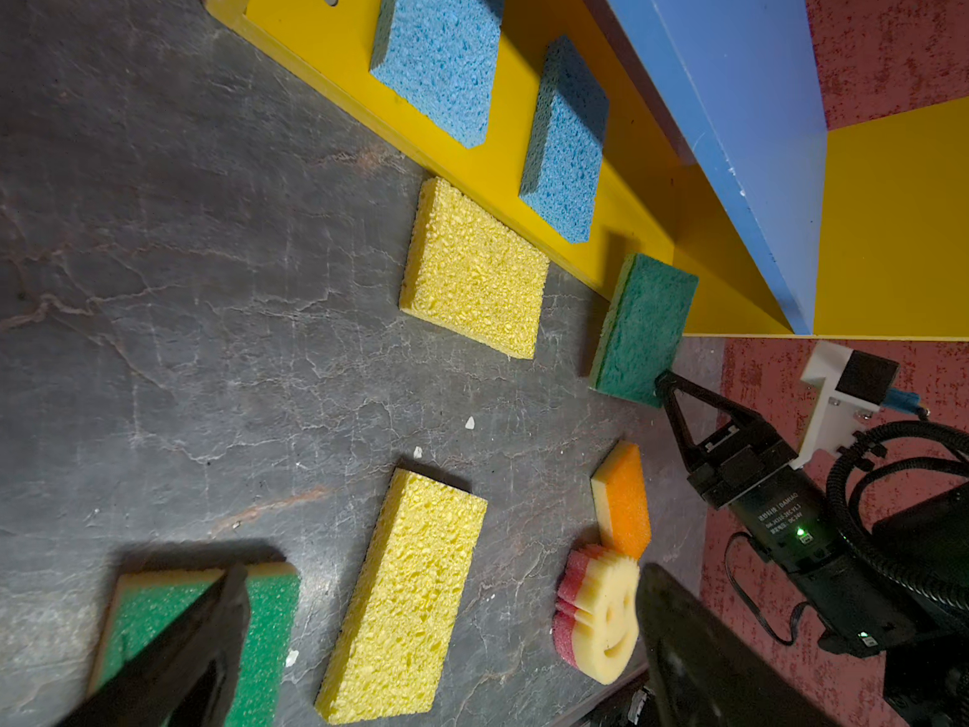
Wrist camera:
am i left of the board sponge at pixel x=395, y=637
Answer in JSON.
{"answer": false}
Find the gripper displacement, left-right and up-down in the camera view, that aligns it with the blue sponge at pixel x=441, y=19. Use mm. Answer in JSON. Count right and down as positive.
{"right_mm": 3, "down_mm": -136}
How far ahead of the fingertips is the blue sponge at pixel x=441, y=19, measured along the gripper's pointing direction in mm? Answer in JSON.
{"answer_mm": 218}
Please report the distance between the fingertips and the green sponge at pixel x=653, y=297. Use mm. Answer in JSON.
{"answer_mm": 339}
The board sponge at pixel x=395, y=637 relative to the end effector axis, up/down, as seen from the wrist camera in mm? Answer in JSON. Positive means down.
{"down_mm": 151}
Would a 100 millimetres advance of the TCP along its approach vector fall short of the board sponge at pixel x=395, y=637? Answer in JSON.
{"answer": false}
